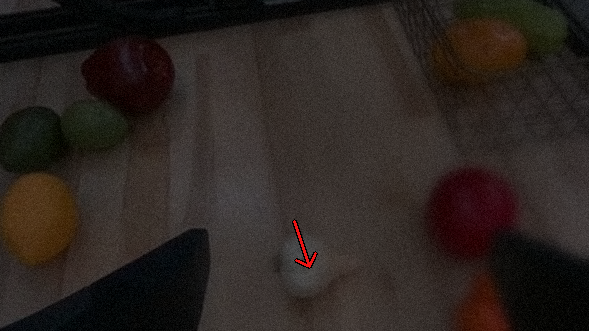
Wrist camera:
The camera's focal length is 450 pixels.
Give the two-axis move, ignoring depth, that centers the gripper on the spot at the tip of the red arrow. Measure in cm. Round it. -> 2 centimetres left / 12 centimetres down
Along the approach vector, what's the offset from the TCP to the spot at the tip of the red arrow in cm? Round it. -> 18 centimetres
